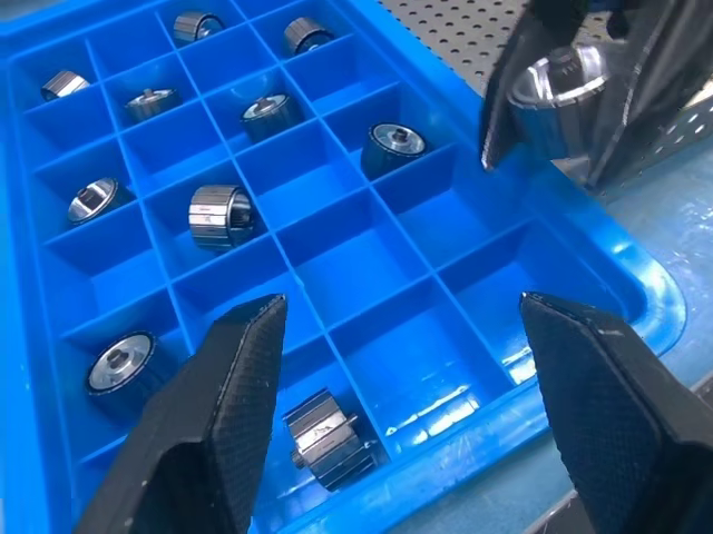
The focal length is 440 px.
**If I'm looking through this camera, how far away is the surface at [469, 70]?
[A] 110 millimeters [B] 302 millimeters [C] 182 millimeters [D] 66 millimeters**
[B]

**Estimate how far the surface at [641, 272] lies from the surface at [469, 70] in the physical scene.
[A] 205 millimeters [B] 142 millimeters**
[A]

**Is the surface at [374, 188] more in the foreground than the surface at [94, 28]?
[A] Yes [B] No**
[A]

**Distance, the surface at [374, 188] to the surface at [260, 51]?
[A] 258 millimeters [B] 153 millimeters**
[B]

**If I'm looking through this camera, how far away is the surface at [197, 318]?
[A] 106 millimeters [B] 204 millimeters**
[B]

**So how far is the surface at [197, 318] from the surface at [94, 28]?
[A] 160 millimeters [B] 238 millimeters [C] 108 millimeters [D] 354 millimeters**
[B]

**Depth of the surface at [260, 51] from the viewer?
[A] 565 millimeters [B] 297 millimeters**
[B]

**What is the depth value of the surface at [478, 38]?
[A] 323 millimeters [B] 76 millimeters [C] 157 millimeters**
[A]

